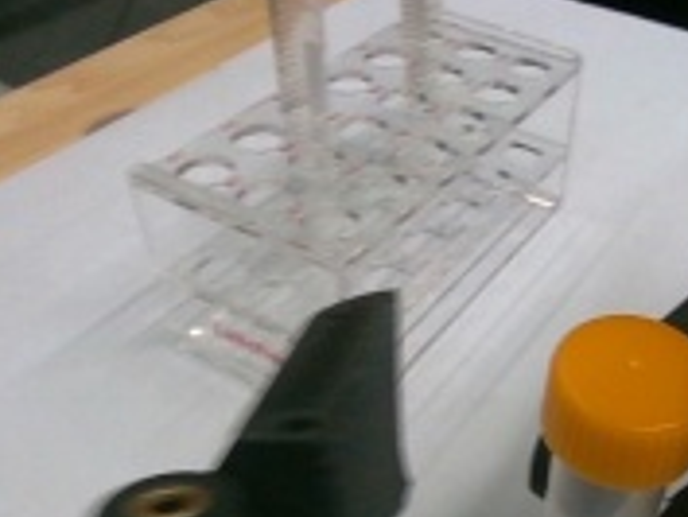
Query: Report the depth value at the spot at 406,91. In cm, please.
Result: 31.5
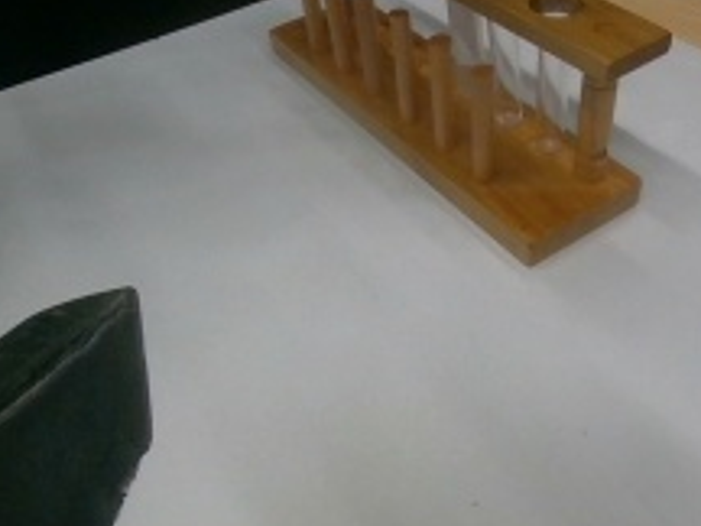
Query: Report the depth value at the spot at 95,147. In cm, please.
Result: 39.7
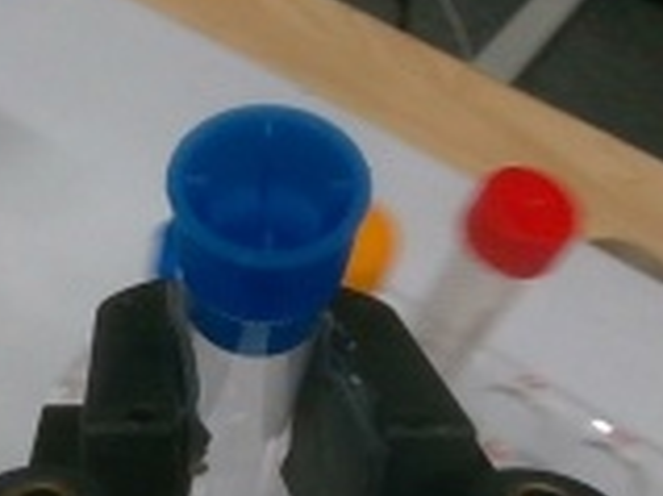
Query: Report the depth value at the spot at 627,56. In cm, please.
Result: 165.3
